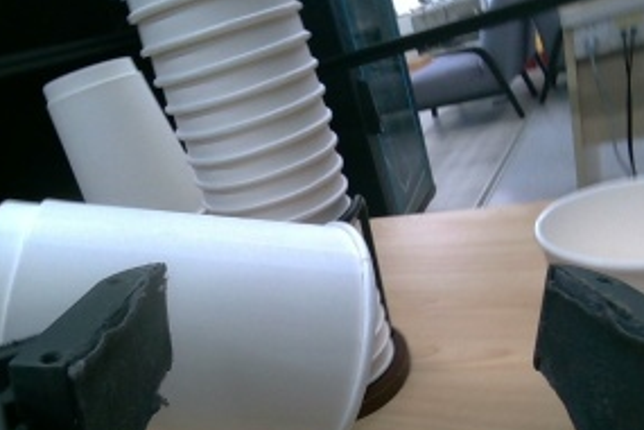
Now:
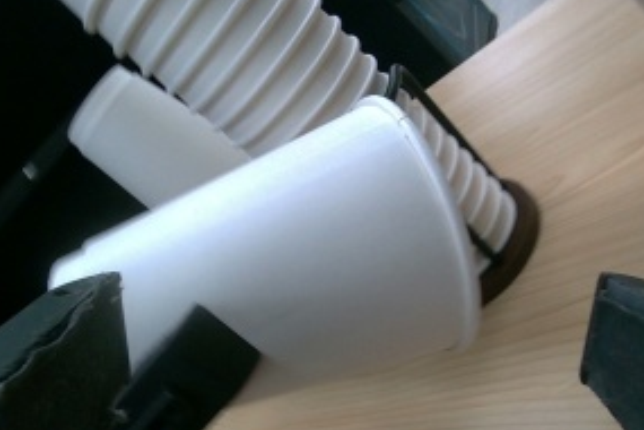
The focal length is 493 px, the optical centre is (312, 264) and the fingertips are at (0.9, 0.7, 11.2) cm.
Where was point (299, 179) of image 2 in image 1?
[259, 255]
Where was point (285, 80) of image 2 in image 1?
[273, 160]
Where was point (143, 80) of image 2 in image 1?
[145, 83]
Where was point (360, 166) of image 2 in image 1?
[313, 270]
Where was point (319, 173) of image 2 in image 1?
[278, 258]
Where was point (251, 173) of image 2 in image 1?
[225, 227]
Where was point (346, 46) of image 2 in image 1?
[332, 161]
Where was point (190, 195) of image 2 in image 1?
[166, 216]
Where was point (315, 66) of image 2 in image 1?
[302, 163]
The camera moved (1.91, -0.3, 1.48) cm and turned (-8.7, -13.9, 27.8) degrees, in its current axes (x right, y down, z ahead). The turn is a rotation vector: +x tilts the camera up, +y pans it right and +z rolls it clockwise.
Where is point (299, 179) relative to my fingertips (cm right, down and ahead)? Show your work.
In image 1: (259, 255)
Lens distortion: small
With the camera's turn undone = (259, 255) rotated by (8.7, 13.9, -27.8) degrees = (359, 179)
Parallax in x = 359 - 299 = 60 px
Pixels from centre = 359 - 312 = 47 px
Depth = (focal length * move right - pixels from centre * move ahead) / parallax = (493 * 1.91 - 47 * 1.48) / 60 = (941.63 - 69.56) / 60 = 872.07 / 60 = 14.5 cm
Right of the camera = (x - centre x) * depth / focal length = (299 - 312) * 14.5 / 493 = -0.4 cm
Down from the camera = (y - centre y) * depth / focal length = (179 - 264) * 14.5 / 493 = -2.5 cm
Offset = (right, down, depth) - fingertips = (-0.4, -2.5, 14.5) - (0.9, 0.7, 11.2) = (-1.3, -3.2, 3.3) cm
If I closed now, would that point be between the fingertips? no
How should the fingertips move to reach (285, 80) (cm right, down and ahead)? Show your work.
In image 1: (273, 160)
Lens distortion: small
With the camera's turn undone = (273, 160) rotated by (8.7, 13.9, -27.8) degrees = (325, 84)
Parallax in x = 325 - 285 = 40 px
Pixels from centre = 325 - 312 = 13 px
Depth = (focal length * move right - pixels from centre * move ahead) / parallax = (493 * 1.91 - 13 * 1.48) / 40 = (941.63 - 19.24) / 40 = 922.39 / 40 = 23.1 cm
Right of the camera = (x - centre x) * depth / focal length = (285 - 312) * 23.1 / 493 = -1.3 cm
Down from the camera = (y - centre y) * depth / focal length = (80 - 264) * 23.1 / 493 = -8.6 cm
Offset = (right, down, depth) - fingertips = (-1.3, -8.6, 23.1) - (0.9, 0.7, 11.2) = (-2.2, -9.3, 11.9) cm
If I closed now, would that point be between the fingertips? no
